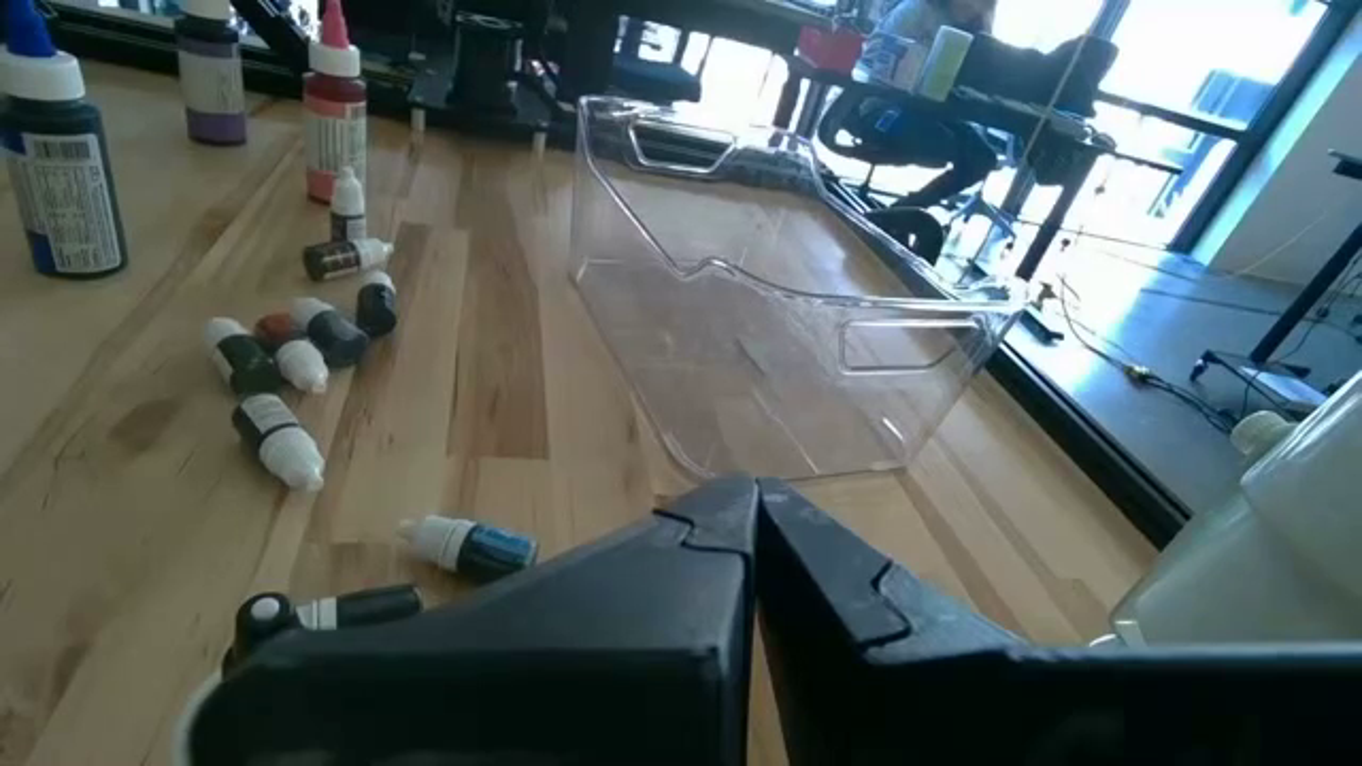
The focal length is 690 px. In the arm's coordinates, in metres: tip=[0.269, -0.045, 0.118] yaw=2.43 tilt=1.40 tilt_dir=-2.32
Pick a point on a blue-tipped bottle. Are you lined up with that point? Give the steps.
Blue-tipped bottle: pixel (50, 118)
Where the gripper would land, going straight down: below the picture
Gap right in the picture ≈ -0.278 m
Gap up in the picture ≈ 0.215 m
Picture right, in the arm's axes = (cos(yaw), sin(yaw)) = (cos(2.43), sin(2.43)) = (-0.757, 0.653)
Picture up, in the arm's axes = (-sin(yaw), cos(yaw)) = (-0.653, -0.757)
Move = gap right · picture right + gap up · picture up = -0.278 · (-0.757, 0.653) + 0.215 · (-0.653, -0.757) = (0.070, -0.344) m
Goal = tip + move = (0.269, -0.045) + (0.070, -0.344) = (0.339, -0.389) m
Distance to move = √(0.070² + (-0.344)²) = 0.351 m
Lined up (within 0.02 m)? 0.351 ≥ 0.02, so no
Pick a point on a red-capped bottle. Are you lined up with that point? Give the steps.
Red-capped bottle: pixel (333, 84)
Where the gripper would land, going straight down: below the picture
Gap right in the picture ≈ -0.229 m
Gap up in the picture ≈ 0.362 m
Picture right, in the arm's axes = (cos(yaw), sin(yaw)) = (cos(2.43), sin(2.43)) = (-0.757, 0.653)
Picture up, in the arm's axes = (-sin(yaw), cos(yaw)) = (-0.653, -0.757)
Move = gap right · picture right + gap up · picture up = -0.229 · (-0.757, 0.653) + 0.362 · (-0.653, -0.757) = (-0.063, -0.424) m
Goal = tip + move = (0.269, -0.045) + (-0.063, -0.424) = (0.206, -0.469) m
Distance to move = √((-0.063)² + (-0.424)²) = 0.429 m
Lined up (within 0.02 m)? 0.429 ≥ 0.02, so no
